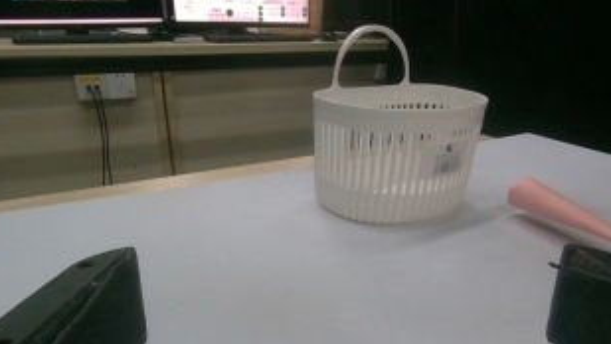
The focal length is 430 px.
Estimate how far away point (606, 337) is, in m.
0.072
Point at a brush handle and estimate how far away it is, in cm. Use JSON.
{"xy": [530, 196], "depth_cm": 37.0}
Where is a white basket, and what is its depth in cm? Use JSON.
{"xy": [396, 131], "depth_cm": 32.8}
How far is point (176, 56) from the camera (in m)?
1.331
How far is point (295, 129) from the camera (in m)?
1.678
